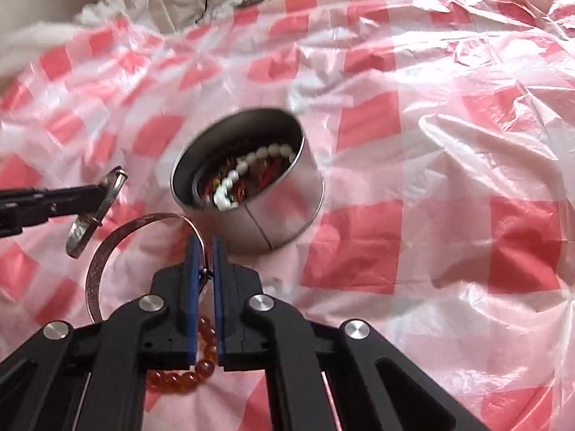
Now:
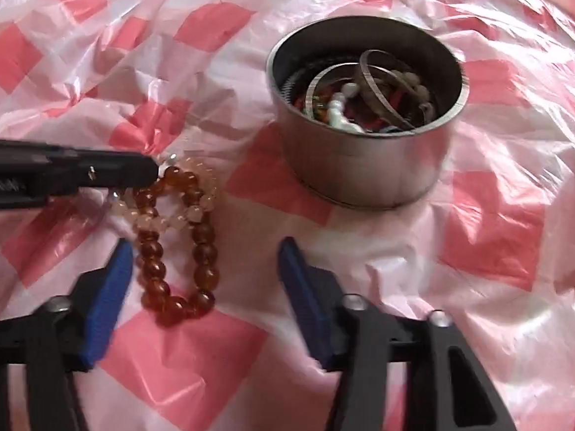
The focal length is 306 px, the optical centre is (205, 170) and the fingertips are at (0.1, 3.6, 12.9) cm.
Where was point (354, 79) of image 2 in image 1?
[238, 162]
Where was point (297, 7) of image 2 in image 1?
[215, 104]
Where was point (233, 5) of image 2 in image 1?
[170, 114]
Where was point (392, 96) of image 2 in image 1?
[272, 166]
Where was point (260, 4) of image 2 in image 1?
[189, 109]
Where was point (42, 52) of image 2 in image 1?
[41, 174]
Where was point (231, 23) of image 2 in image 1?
[169, 130]
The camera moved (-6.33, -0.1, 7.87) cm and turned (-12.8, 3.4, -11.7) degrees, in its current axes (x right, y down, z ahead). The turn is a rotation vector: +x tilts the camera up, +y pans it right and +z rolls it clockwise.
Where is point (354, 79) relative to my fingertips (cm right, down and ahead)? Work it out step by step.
Same point in image 1: (238, 162)
Lens distortion: too large to triangulate
Estimated depth ~ 15.0 cm
Right of the camera ~ 8.2 cm
Down from the camera ~ -5.1 cm
Offset = (right, down, depth) - fingertips = (8.2, -5.1, 15.0) - (0.1, 3.6, 12.9) = (8.1, -8.7, 2.1) cm
Would the fingertips close on that exact spot? no
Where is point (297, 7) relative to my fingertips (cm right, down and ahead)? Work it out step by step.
Same point in image 1: (215, 104)
Lens distortion: too large to triangulate
Estimated depth ~ 22.3 cm
Right of the camera ~ 7.7 cm
Down from the camera ~ -13.8 cm
Offset = (right, down, depth) - fingertips = (7.7, -13.8, 22.3) - (0.1, 3.6, 12.9) = (7.6, -17.4, 9.4) cm
Would the fingertips close on that exact spot? no
